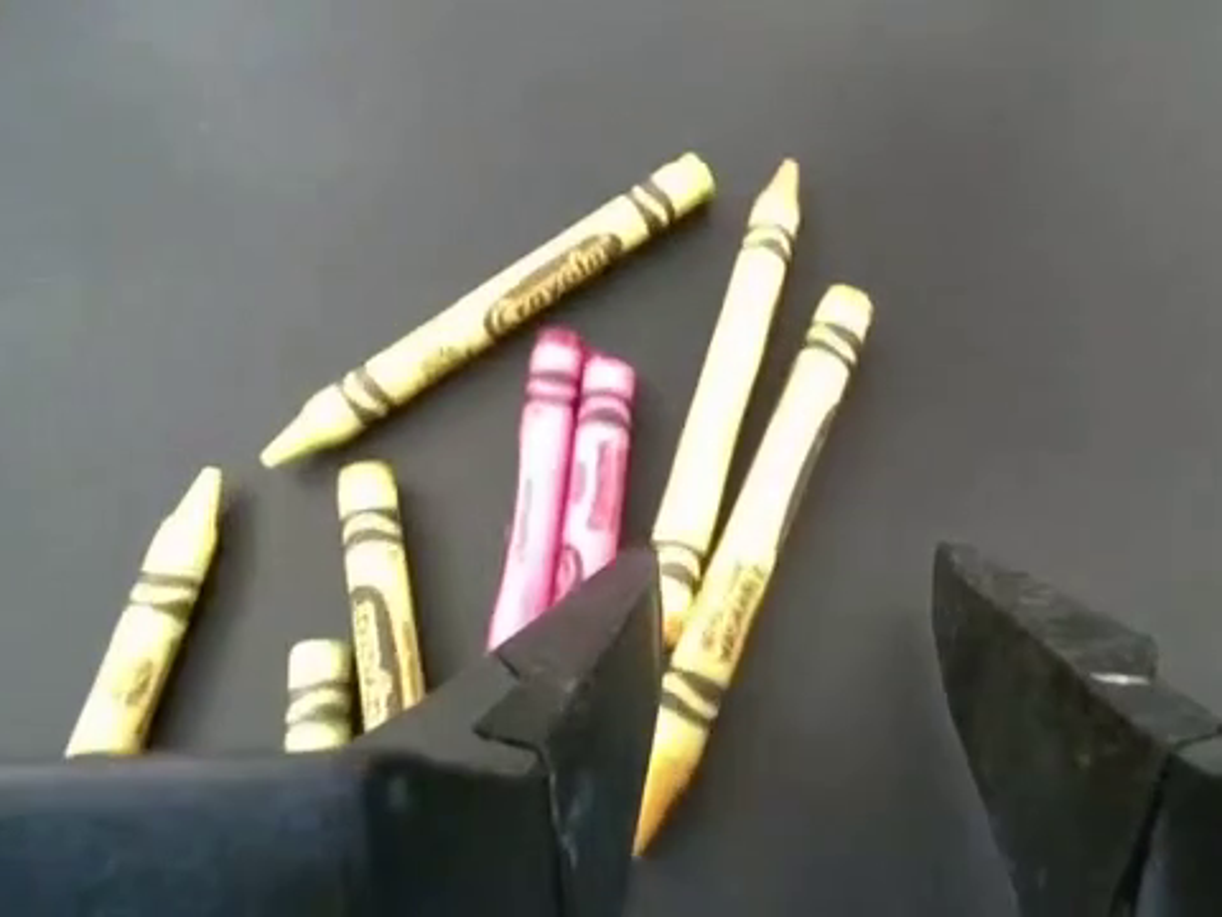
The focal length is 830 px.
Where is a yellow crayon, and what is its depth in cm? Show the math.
Pixel: (640, 212)
Endpoints: (263, 462), (706, 169)
Apparent size = √((706 − 263)² + (462 − 169)²) = 531 px
True size ≈ 9.2 cm
Depth = focal length × true size ÷ apparent size = 830 × 9.2 ÷ 531 = 14.4 cm
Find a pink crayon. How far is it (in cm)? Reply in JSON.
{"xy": [556, 357], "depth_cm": 13.7}
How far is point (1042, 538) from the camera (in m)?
0.128
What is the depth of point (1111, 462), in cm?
13.2
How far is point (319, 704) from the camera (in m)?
0.117
